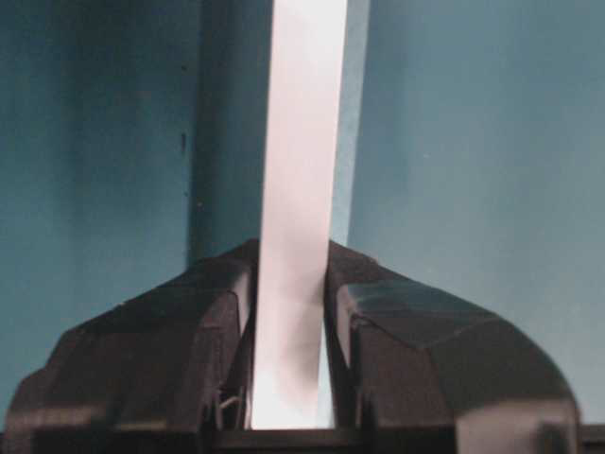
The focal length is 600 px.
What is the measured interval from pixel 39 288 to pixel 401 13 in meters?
0.16

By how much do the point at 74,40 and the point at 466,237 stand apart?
15.0 centimetres

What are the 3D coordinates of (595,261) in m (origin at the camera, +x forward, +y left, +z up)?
(0.216, -0.109, -0.014)

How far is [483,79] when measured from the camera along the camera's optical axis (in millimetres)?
205

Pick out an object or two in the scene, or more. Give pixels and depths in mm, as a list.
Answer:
- board (300, 170): 130 mm

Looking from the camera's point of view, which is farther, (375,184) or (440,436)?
(375,184)

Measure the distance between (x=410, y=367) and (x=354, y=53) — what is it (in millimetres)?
149

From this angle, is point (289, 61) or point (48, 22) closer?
point (289, 61)

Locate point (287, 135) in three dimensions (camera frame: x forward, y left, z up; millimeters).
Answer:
(128, 1, 19)

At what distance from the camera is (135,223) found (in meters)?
0.21

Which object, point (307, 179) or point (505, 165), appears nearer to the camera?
point (307, 179)

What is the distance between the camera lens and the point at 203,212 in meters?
0.21

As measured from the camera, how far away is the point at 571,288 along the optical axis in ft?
0.72

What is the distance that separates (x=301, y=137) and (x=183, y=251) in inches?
3.79

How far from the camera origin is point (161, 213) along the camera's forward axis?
0.21 meters

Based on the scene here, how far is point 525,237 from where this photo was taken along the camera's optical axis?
21.8 centimetres

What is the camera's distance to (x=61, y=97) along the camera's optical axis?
19.8 centimetres

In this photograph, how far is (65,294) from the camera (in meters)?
0.21
